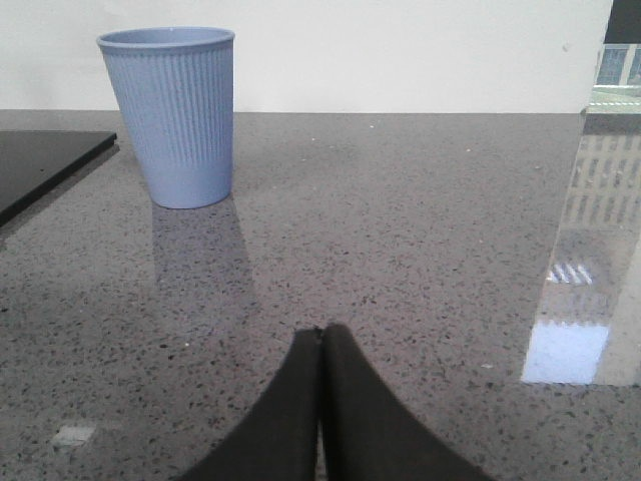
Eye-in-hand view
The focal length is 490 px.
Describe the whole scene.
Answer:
A polished, speckled grey surface fills most of the view, with a blue tapered container standing towards the back left beside a dark flat object. A pale wall or panel runs along the back, and bright reflections show on the right side of the surface. A dark pointed shape, probably part of the gripper, rises from the bottom edge.
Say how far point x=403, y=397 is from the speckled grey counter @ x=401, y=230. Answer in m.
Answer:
About 0.134 m.
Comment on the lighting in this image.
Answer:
Bright, with glossy reflections on the right.
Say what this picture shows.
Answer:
A blue, ribbed, cup-like container stands on a glossy speckled grey counter, with a dark flat object at the left edge and a dark pointed shape at the bottom.
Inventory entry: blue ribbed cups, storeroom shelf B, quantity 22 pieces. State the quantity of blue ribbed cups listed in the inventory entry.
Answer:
The entry lists 22 pieces.
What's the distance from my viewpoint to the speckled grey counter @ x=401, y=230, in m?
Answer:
About 0.305 m.
